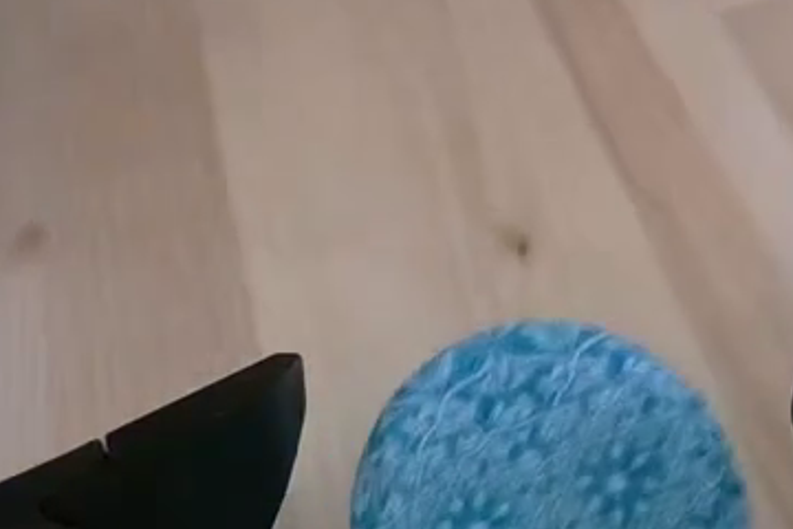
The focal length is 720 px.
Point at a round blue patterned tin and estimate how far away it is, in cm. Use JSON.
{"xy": [549, 501], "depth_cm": 11.0}
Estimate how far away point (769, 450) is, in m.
0.151
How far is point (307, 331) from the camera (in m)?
0.164
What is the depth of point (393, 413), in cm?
11.6
